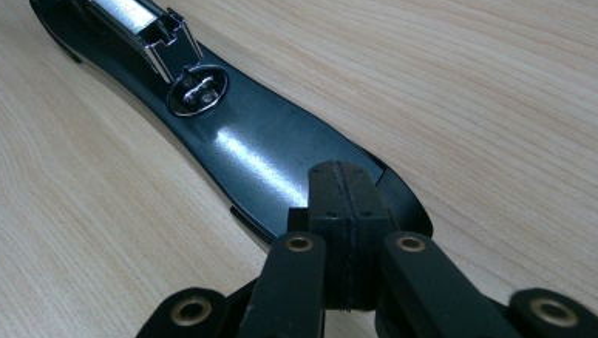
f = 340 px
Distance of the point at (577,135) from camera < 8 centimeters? no
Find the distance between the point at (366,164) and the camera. 11.4 centimeters
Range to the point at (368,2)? 18.0 centimeters
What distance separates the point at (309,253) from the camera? 6.5 centimeters
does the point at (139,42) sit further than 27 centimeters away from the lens no
